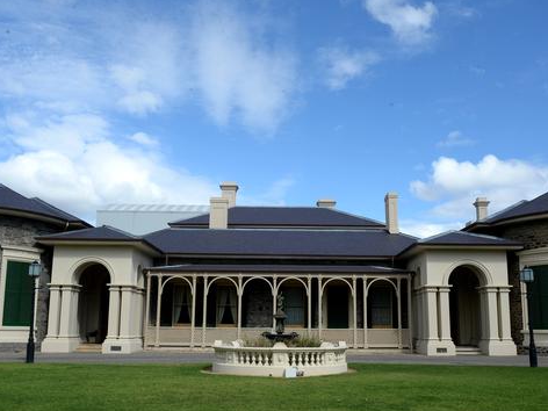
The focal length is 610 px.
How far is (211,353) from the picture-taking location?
2264 centimetres

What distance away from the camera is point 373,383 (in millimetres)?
11582

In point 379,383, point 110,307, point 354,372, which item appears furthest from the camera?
point 110,307

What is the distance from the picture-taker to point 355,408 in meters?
8.57

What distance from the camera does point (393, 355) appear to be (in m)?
21.9

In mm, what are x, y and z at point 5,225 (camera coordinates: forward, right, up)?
(22057, -9757, -739)

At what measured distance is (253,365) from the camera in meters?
13.3

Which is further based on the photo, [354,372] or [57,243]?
[57,243]

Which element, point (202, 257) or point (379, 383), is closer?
point (379, 383)

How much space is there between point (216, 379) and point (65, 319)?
37.9 ft

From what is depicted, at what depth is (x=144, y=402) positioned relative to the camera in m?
9.02

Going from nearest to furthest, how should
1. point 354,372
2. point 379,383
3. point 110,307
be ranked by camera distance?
point 379,383
point 354,372
point 110,307

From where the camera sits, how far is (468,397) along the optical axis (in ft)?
31.9

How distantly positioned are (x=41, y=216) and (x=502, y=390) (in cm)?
1766

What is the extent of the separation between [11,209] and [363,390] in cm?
1604

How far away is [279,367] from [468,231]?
14738 mm

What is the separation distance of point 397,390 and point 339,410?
97.9 inches

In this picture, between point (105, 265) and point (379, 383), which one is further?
point (105, 265)

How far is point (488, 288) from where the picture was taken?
22.0 meters

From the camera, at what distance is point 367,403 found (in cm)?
901

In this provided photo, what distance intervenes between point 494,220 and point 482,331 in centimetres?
427

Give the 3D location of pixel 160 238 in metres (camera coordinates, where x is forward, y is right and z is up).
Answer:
(26.99, -5.04, -1.47)

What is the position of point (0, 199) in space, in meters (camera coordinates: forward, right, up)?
(22.55, -10.14, 0.24)
